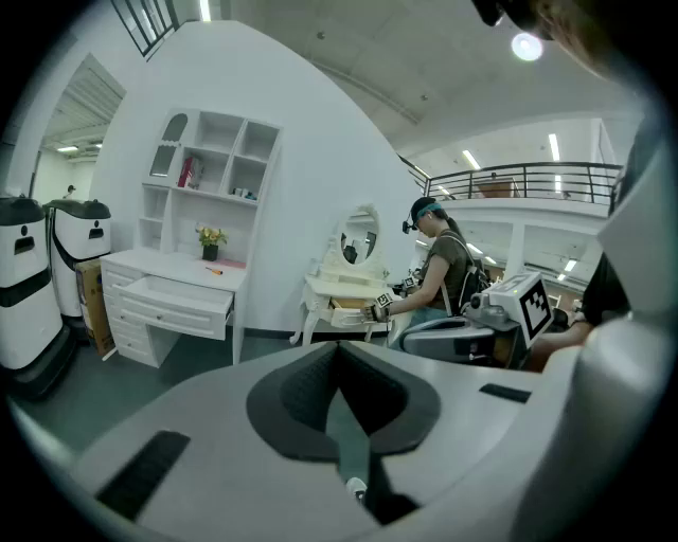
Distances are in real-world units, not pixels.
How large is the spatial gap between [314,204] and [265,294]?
3.257 ft

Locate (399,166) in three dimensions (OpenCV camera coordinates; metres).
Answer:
(0.778, -1.273, 1.739)

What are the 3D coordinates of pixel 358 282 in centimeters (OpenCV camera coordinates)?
(22.1, 15.4, 169.7)

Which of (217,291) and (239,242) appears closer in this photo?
(217,291)

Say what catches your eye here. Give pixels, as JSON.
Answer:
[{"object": "drawer", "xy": [175, 300]}]

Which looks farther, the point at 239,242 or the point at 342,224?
the point at 342,224

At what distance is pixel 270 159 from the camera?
1016 millimetres

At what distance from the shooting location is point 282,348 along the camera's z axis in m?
1.500

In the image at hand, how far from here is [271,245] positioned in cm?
139.5

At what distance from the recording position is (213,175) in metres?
1.053

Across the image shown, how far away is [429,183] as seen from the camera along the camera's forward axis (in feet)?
12.730

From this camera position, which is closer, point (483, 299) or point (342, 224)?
point (483, 299)

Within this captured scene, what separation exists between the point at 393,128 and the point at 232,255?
558.2cm

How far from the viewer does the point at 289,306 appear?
1.596 meters

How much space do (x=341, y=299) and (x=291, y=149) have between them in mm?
1432

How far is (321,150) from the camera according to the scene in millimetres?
1360

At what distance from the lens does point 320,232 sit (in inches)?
60.98

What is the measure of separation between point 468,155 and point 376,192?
18.152 ft
